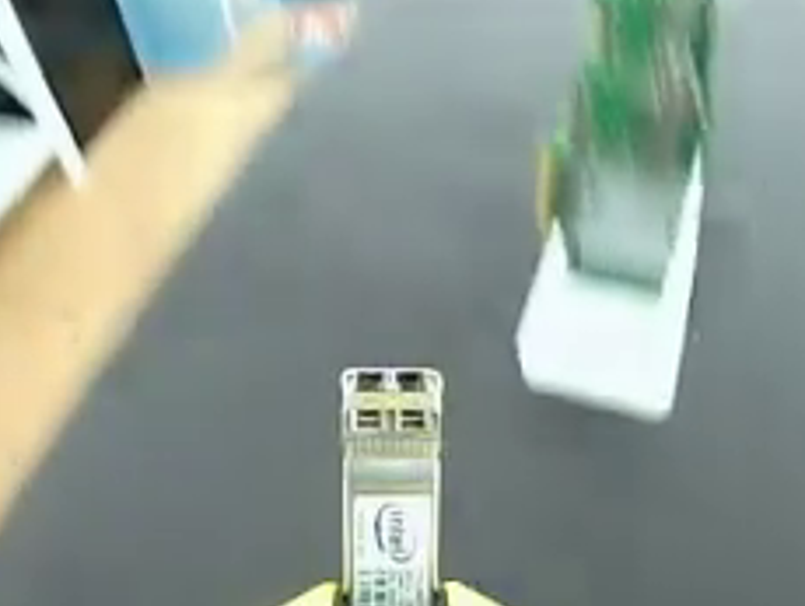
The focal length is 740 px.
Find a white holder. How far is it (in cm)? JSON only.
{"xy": [600, 341], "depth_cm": 36.8}
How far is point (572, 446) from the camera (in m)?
0.339
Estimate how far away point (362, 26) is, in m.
0.589
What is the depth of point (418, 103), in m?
0.512
